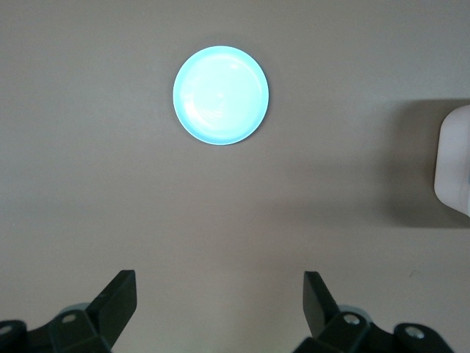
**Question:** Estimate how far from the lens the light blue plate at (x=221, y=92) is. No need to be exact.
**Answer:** 22 in.

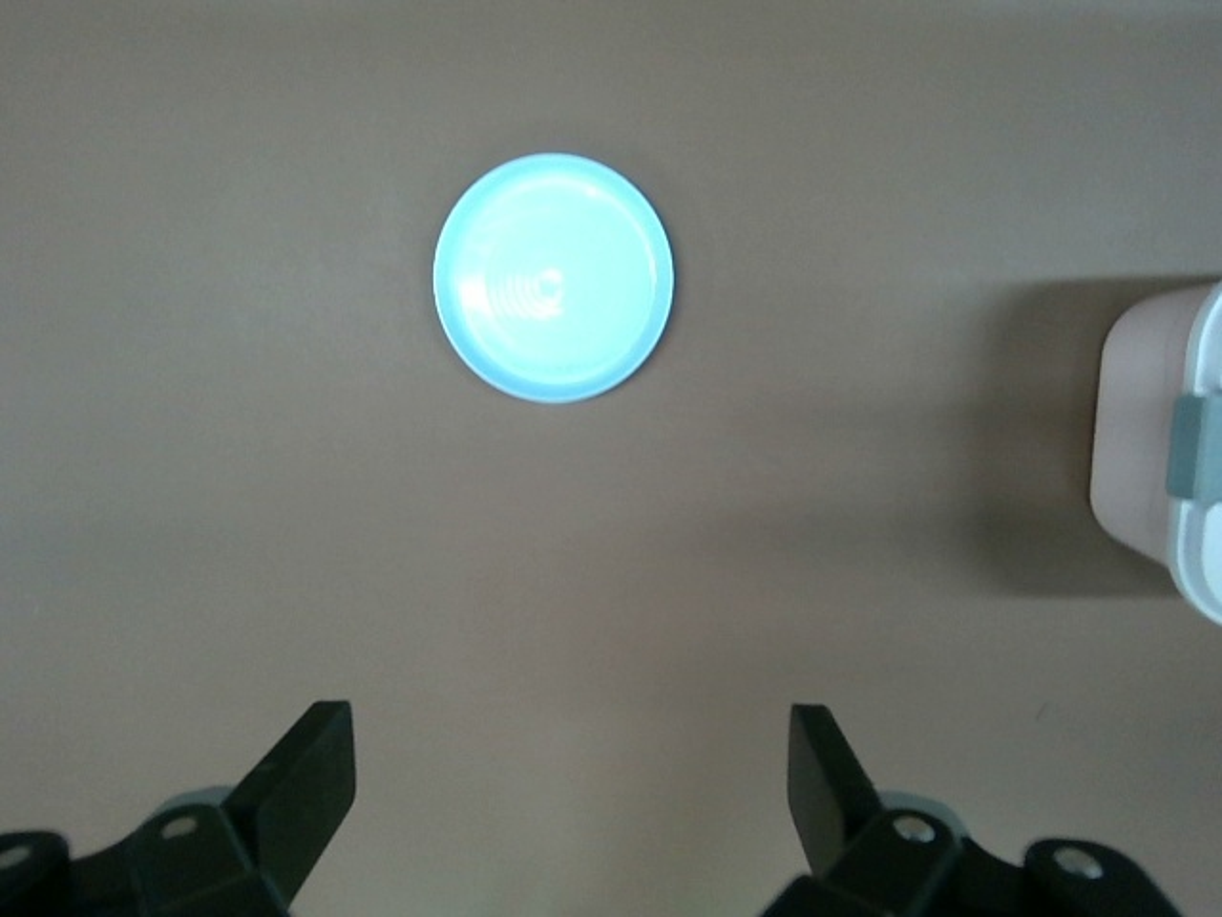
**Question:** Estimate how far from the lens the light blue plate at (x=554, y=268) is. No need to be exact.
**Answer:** 23 in.

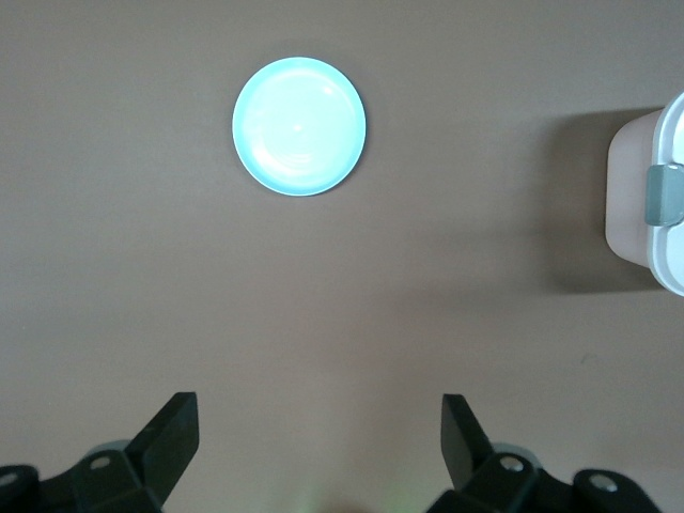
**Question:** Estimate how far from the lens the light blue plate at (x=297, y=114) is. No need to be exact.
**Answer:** 23 in.

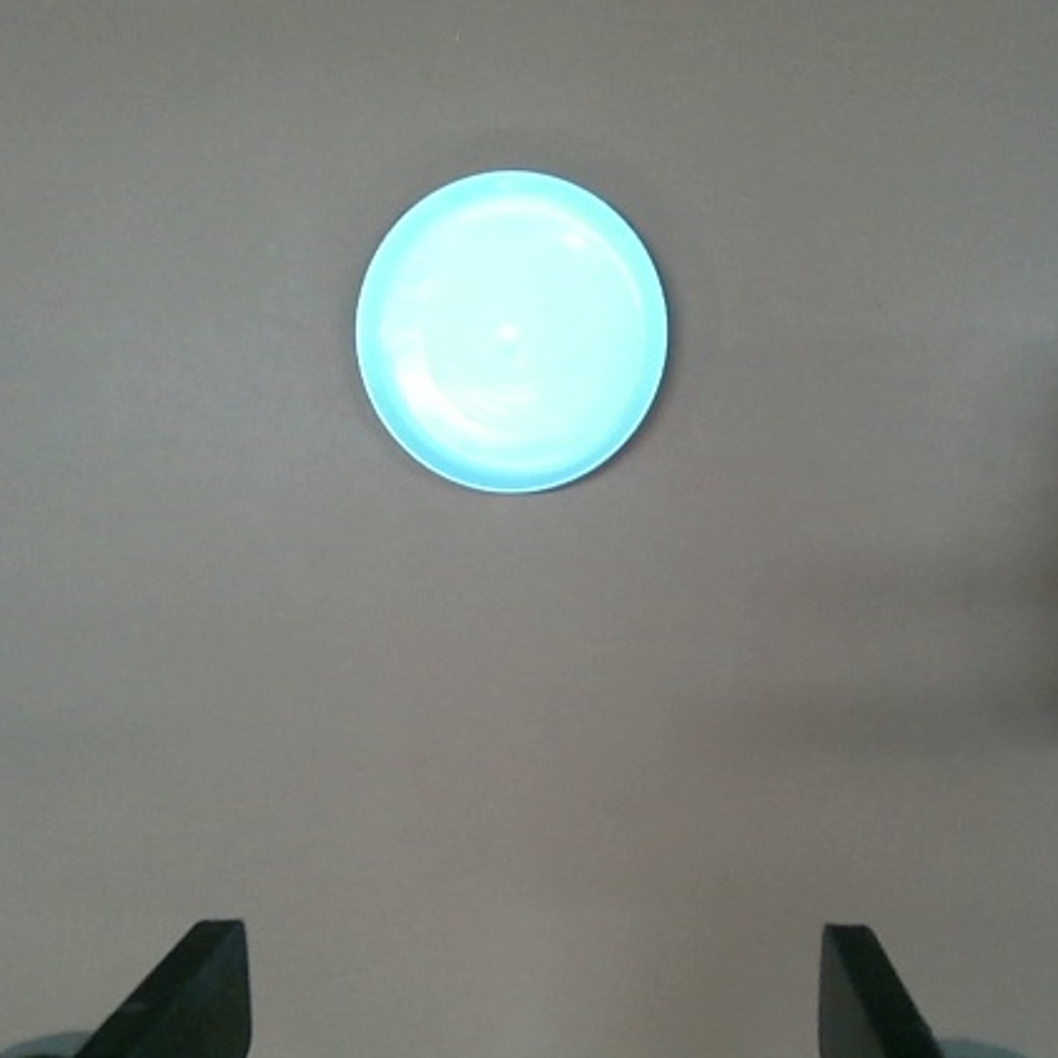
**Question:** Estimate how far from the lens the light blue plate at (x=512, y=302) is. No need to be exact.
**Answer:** 23 in.

